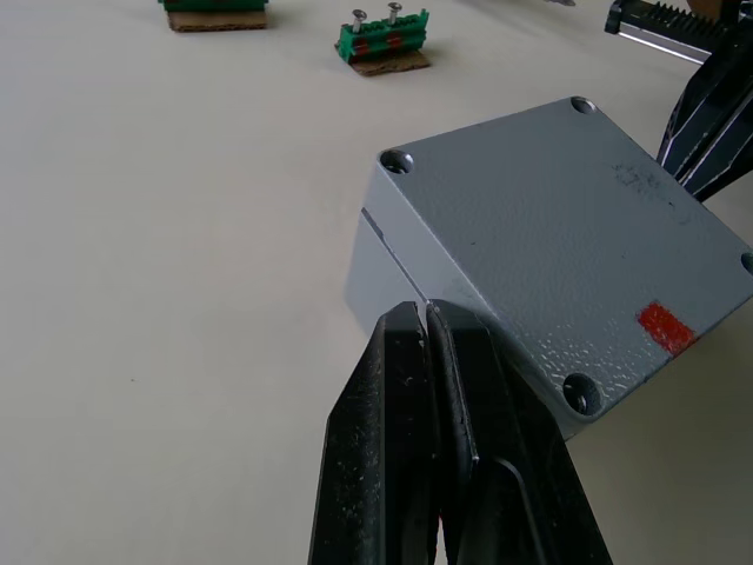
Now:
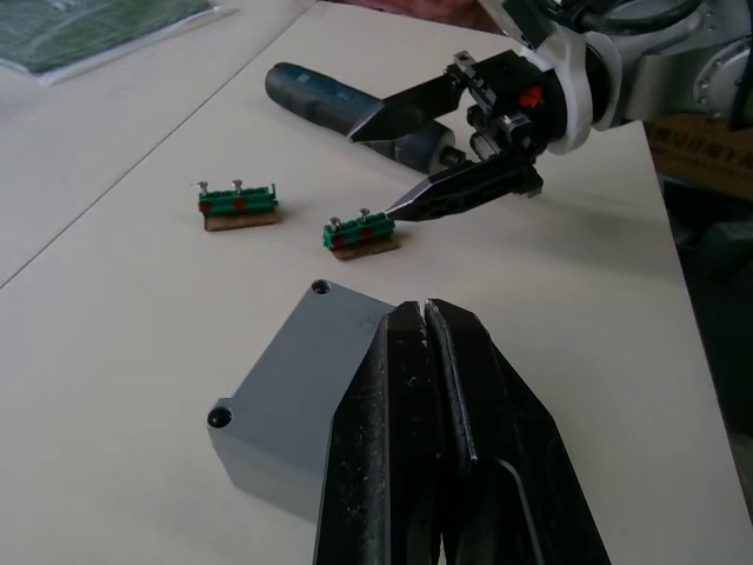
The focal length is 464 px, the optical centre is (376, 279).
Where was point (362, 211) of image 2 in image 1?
[392, 6]
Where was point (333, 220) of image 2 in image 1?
[356, 15]
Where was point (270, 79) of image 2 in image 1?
out of view
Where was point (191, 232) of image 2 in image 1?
[149, 31]
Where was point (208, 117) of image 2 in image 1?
out of view
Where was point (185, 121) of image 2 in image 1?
out of view
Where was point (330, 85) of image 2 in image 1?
out of view
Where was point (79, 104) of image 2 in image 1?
out of view
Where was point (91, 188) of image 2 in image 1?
out of view
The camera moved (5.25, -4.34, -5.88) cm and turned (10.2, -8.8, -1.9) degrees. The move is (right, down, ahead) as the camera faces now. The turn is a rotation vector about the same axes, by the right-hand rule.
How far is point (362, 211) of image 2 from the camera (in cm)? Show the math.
Same point in image 1: (392, 6)
Lens distortion: small
Without the rotation = (392, 6) rotated by (-10.2, 8.8, 1.9) degrees = (467, 106)
Shift in x = 467 - 362 = 105 px
Pixels from centre = 467 - 376 = 91 px
Depth = (focal length · move right - pixels from centre · move ahead) / shift = (464 · 5.25 - 91 · (-5.88)) / 105 = (2436 - (-535.08)) / 105 = 2971.08 / 105 = 28.3 cm
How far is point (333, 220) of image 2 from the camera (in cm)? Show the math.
Same point in image 1: (356, 15)
Lens distortion: small
Without the rotation = (356, 15) rotated by (-10.2, 8.8, 1.9) degrees = (433, 115)
Shift in y = 115 - 220 = -105 px
Pixels from centre = 115 - 279 = -164 px
Depth = (focal length · move down - pixels from centre · move ahead) / shift = (464 · (-4.34) - (-164) · (-5.88)) / (-105) = (-2013.76 - 964.32) / (-105) = -2978.08 / (-105) = 28.4 cm
